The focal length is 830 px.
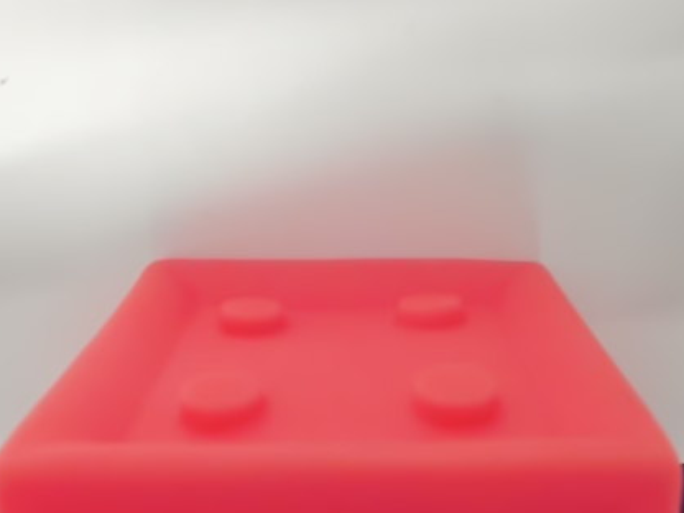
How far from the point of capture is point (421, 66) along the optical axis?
0.352 feet

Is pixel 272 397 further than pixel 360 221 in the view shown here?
No

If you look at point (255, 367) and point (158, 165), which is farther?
point (158, 165)

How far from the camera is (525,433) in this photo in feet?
0.24

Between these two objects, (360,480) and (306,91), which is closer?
(360,480)

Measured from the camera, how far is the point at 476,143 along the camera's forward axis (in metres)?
0.11

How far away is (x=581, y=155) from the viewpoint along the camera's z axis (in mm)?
110

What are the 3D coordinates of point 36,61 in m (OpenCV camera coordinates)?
(-0.039, -0.025, 0.109)

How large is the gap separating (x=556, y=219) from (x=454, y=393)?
45mm

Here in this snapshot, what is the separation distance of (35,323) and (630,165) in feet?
0.28

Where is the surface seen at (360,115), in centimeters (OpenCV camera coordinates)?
(0.2, -1.8, 11.0)

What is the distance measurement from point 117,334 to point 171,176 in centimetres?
2.9

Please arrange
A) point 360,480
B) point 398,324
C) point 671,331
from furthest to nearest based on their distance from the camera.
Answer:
1. point 671,331
2. point 398,324
3. point 360,480

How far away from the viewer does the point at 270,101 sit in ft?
0.36

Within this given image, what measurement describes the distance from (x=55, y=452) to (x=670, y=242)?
3.26 inches

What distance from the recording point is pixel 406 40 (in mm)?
106

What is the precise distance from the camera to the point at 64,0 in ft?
0.35

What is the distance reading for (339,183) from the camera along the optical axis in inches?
4.42

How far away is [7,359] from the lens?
122 mm

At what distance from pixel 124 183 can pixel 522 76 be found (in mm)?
55

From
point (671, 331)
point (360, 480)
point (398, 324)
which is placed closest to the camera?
point (360, 480)

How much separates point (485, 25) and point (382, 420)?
2.18 inches

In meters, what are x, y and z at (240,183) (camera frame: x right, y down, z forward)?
(-0.014, -0.010, 0.113)
